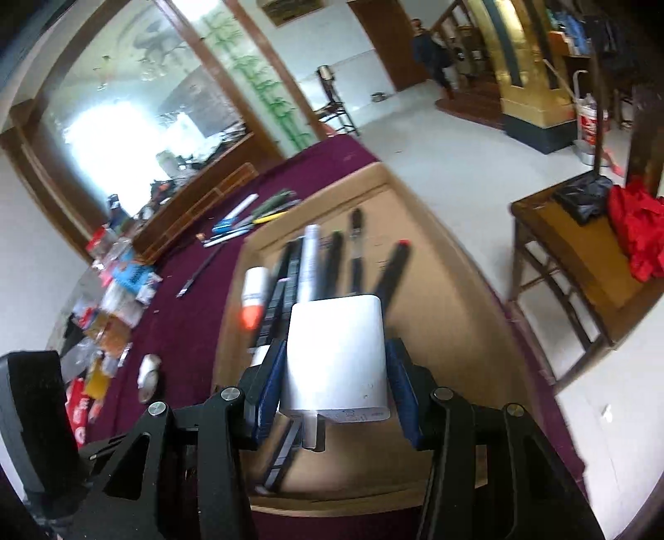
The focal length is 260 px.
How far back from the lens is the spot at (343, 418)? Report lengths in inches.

3.9 inches

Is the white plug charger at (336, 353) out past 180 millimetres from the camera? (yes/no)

no

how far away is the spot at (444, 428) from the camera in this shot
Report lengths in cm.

6.1 centimetres

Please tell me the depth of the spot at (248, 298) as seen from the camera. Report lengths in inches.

10.3 inches

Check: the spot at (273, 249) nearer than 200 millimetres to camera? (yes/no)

no

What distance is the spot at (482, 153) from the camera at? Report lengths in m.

1.482 metres

